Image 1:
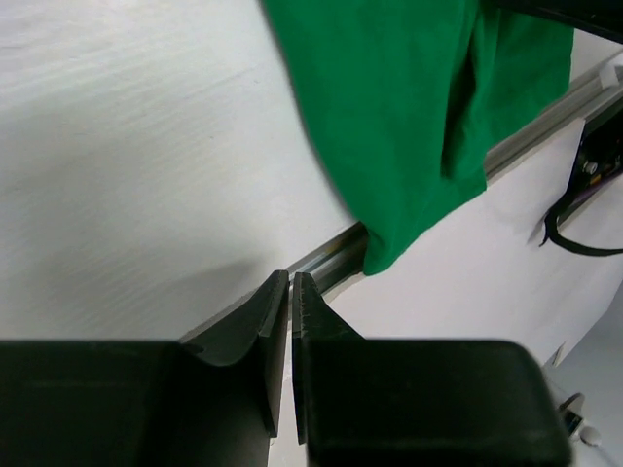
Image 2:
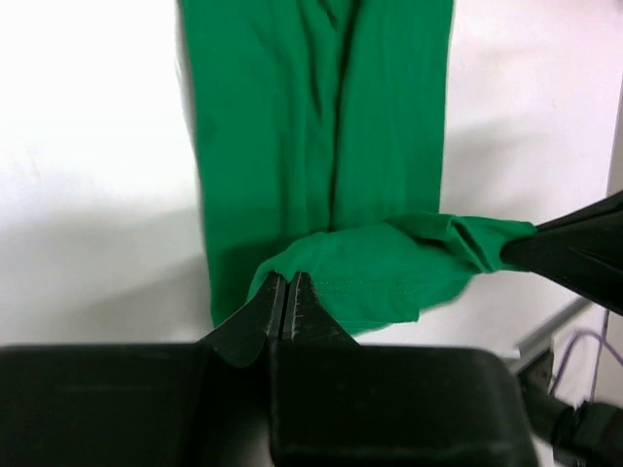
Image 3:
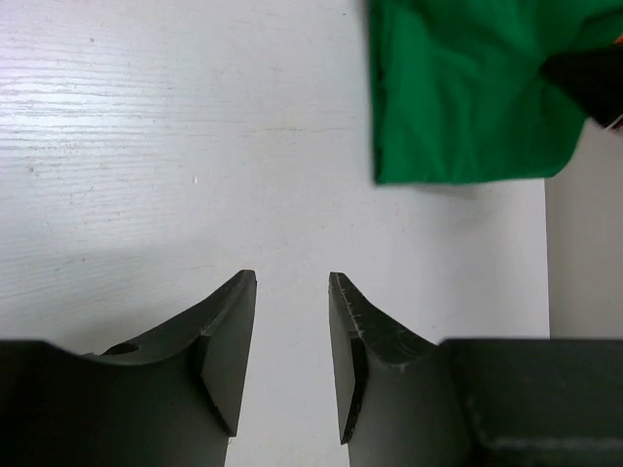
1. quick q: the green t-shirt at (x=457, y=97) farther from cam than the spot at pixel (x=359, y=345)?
Yep.
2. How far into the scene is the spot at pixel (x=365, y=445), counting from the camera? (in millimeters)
72 mm.
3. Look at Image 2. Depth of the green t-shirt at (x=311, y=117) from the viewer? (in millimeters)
244 mm.
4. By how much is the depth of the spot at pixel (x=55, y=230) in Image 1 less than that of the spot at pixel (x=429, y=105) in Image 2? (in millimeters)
182 mm.
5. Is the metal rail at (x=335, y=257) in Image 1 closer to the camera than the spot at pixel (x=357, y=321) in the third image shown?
Nope.
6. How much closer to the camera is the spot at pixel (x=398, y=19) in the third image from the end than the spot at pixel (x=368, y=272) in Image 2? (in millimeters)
96 mm.
